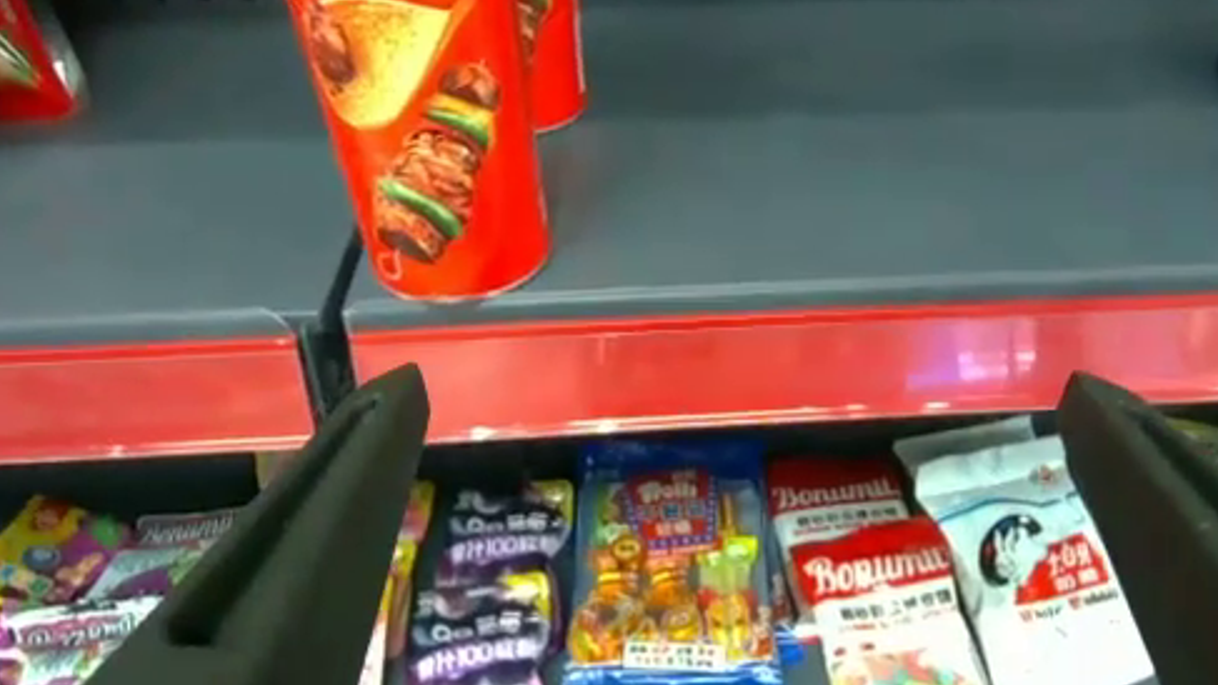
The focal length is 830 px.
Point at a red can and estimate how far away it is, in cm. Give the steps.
Pixel: (426, 121)
Edge pixels: (333, 142), (527, 109)
Span in pixels = √((527 − 333)² + (142 − 109)²) = 197 px
Real span ≈ 6.0 cm
Distance from the camera = focal length × real span ÷ span in pixels = 830 × 6.0 ÷ 197 = 25.3 cm
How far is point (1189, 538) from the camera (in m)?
0.093
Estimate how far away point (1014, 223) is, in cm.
31.8
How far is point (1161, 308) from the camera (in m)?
0.292
